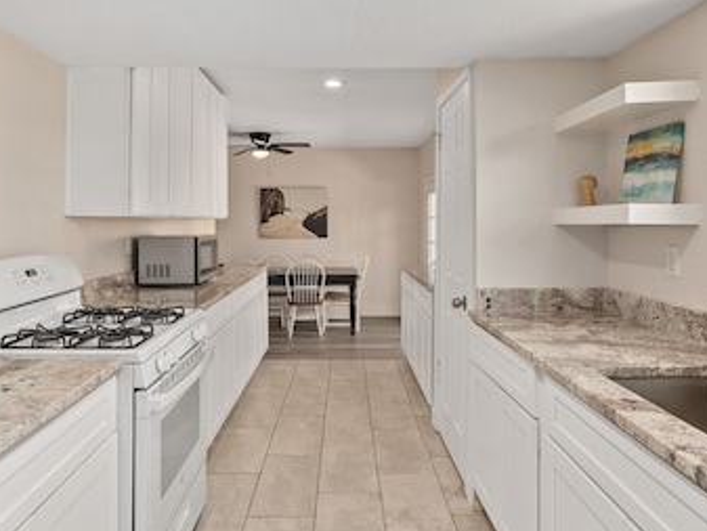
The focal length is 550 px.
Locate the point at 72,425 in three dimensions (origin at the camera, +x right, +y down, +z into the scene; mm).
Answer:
(-758, 417, 1537)

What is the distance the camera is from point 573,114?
235cm

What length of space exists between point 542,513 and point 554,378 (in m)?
0.47

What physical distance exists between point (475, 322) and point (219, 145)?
2.34 m

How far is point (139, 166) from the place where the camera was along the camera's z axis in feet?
9.65

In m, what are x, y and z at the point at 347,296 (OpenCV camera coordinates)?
(-0.08, 0.34, 6.86)

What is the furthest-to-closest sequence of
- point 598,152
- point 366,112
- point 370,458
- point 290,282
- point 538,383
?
1. point 290,282
2. point 366,112
3. point 370,458
4. point 598,152
5. point 538,383

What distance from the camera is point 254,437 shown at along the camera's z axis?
3494 millimetres

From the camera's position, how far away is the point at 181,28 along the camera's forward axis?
2.13 meters

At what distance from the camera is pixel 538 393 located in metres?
1.87

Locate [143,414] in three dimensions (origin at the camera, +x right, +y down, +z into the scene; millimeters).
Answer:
(-699, 480, 1896)

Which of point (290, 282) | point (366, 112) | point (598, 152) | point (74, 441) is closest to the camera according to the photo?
point (74, 441)

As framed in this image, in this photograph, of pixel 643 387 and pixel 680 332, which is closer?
pixel 643 387

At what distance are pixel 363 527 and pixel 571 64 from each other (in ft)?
7.73

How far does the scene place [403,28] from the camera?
213cm

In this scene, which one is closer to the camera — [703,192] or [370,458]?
[703,192]

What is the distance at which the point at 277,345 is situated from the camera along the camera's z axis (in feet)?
19.4

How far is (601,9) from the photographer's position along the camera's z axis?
6.36ft

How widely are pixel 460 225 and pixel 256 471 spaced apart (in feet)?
5.57

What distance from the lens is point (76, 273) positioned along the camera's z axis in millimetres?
2628

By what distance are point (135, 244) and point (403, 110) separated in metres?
2.51

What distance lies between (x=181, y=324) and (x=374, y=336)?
4.15 meters

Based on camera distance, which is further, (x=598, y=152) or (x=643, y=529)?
(x=598, y=152)
